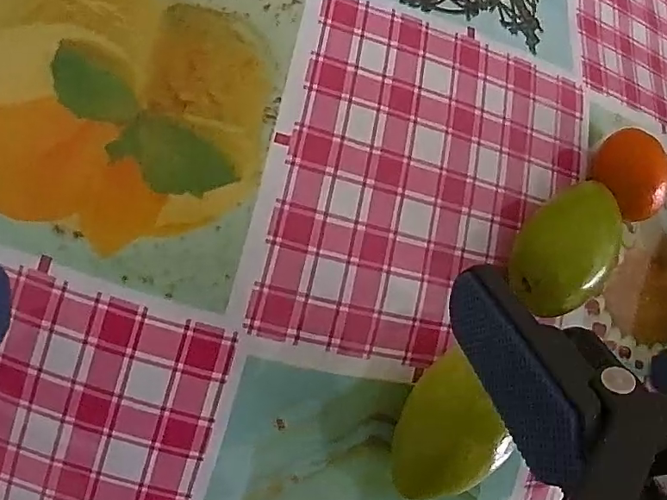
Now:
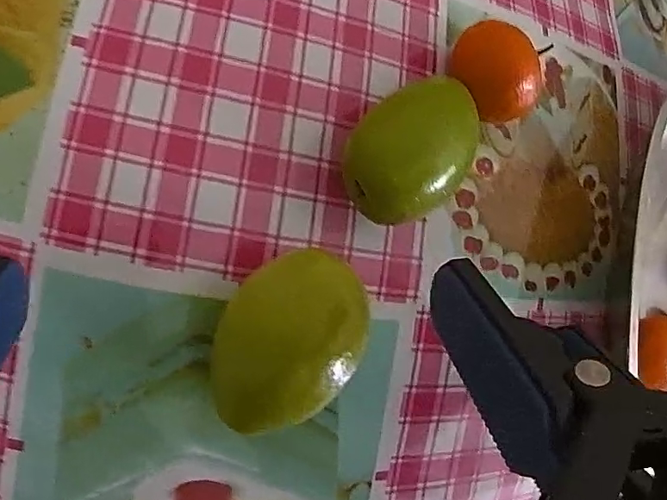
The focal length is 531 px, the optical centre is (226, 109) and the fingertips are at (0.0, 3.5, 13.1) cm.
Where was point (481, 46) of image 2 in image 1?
[626, 156]
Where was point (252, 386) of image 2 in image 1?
[431, 461]
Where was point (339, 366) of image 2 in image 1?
[504, 445]
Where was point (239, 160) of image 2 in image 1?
[422, 257]
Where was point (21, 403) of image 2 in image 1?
[207, 478]
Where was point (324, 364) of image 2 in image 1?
[496, 445]
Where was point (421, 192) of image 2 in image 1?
[580, 289]
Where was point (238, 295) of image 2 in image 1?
[418, 380]
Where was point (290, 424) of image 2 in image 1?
[456, 493]
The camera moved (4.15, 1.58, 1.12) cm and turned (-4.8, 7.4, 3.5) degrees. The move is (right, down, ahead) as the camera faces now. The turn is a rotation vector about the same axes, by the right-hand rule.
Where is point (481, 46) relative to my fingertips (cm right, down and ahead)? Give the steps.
In image 1: (626, 156)
Lens distortion: too large to triangulate
Depth by eye ≈ 16.0 cm
Right of the camera ≈ 8.4 cm
Down from the camera ≈ -2.1 cm
From the fingertips = (right, down, depth) − fingertips = (8.4, -2.1, 16.0) − (0.0, 3.5, 13.1) = (8.4, -5.6, 2.9) cm
If I closed now, would that point be between the fingertips? no
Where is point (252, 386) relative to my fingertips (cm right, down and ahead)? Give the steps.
In image 1: (431, 461)
Lens distortion: too large to triangulate
Depth by eye ≈ 11.6 cm
Right of the camera ≈ 0.6 cm
Down from the camera ≈ 6.7 cm
From the fingertips = (right, down, depth) − fingertips = (0.6, 6.7, 11.6) − (0.0, 3.5, 13.1) = (0.6, 3.2, -1.5) cm
If I closed now, would that point be between the fingertips? no
